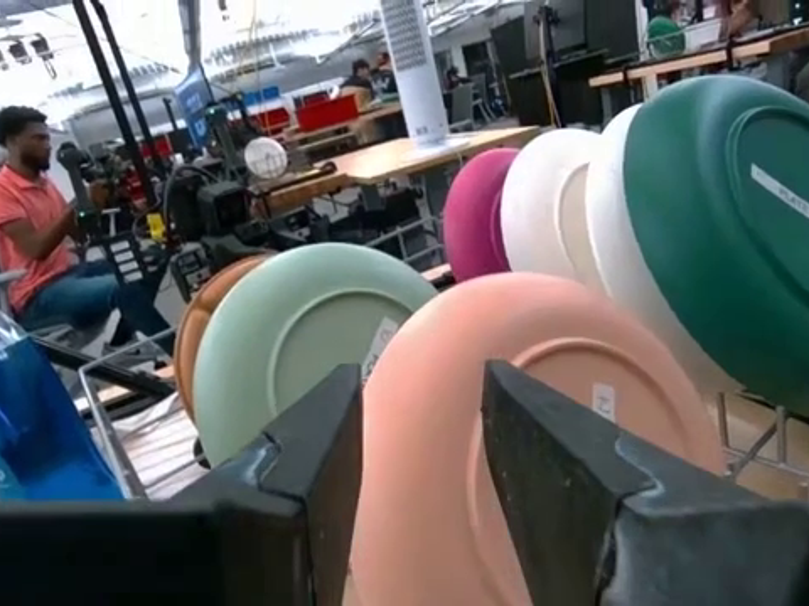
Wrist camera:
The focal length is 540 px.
Would the gripper have to move left or right to meet the pink plate @ (x=525, y=318)? Reply in plain English.
Right, that's it.
What is the distance between the camera and the white sticker @ (x=760, y=175)? Reply in plain English.
316 mm, roughly.
how much do we shift the wrist sideways to center the fingers on the white sticker @ (x=760, y=175)
Reply in plain English.
Close to 218 mm to the right.
Forward gap along the gripper's pointing direction between gripper tips and the pink plate @ (x=525, y=318)? Reply in plain English.
109 mm from the fingertips.
